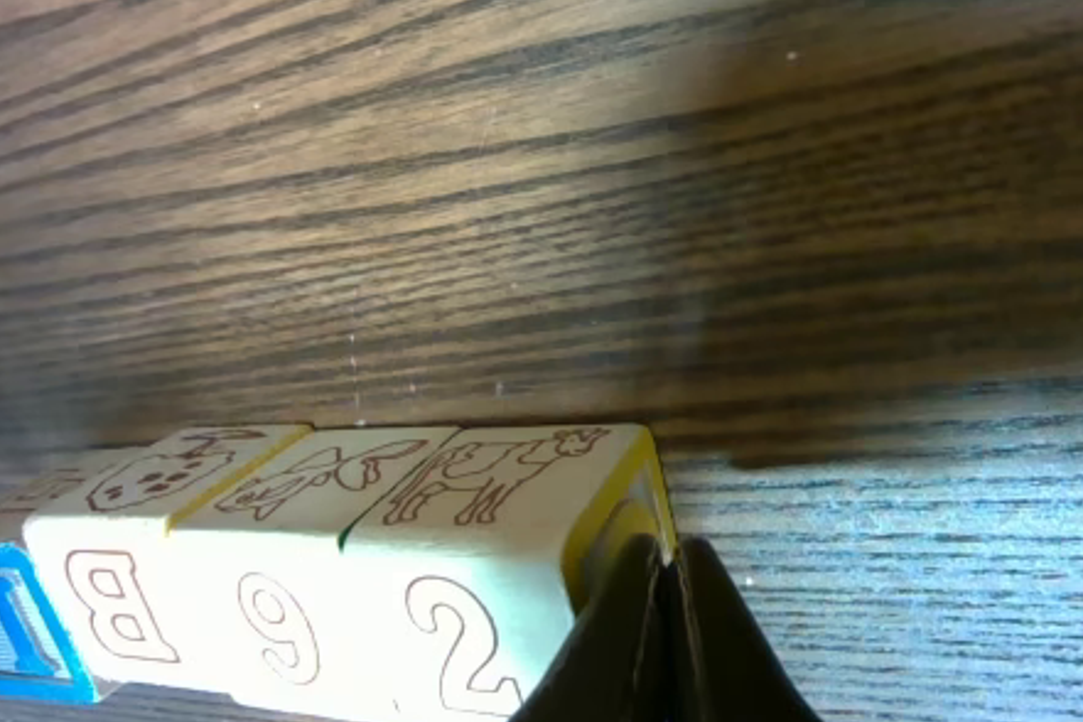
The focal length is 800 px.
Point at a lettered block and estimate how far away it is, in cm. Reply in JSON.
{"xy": [109, 570], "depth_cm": 11.2}
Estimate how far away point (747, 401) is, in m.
0.104
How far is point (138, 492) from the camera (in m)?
0.117
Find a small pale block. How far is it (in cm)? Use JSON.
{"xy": [475, 553], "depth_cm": 8.9}
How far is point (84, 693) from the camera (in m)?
0.126
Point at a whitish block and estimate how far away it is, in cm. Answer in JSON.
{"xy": [283, 624], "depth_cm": 10.3}
